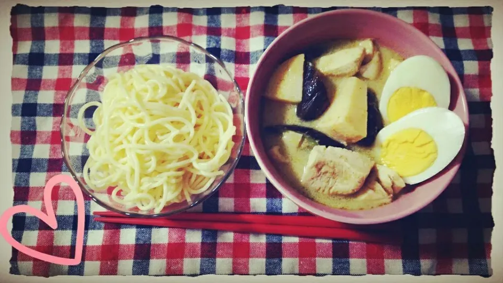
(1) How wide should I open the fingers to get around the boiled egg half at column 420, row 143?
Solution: 4.4 centimetres
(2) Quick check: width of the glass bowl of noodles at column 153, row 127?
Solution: 12.8 centimetres
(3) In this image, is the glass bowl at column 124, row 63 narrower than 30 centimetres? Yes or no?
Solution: yes
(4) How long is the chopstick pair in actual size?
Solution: 22.0 centimetres
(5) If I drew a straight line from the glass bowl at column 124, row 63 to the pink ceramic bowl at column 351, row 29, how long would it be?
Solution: 16.5 centimetres
